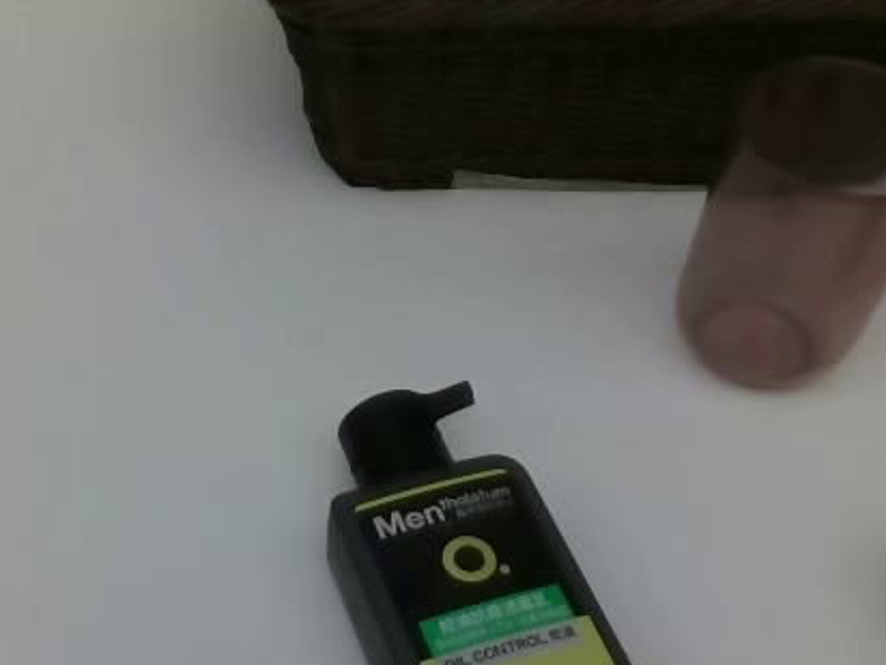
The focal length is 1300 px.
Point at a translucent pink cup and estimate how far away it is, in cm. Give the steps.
Pixel: (811, 218)
Edge pixels: (754, 388), (878, 66)
Size in the image = sqrt((878 - 754)^2 + (388 - 66)^2) = 345 px
Real size: about 11.7 cm
Depth = focal length * real size / size in the image = 1300 * 11.7 / 345 = 44.1 cm
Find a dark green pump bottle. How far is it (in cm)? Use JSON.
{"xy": [489, 640], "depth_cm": 37.6}
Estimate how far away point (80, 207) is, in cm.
54.1
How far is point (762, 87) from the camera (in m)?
0.419
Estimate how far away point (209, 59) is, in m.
0.603
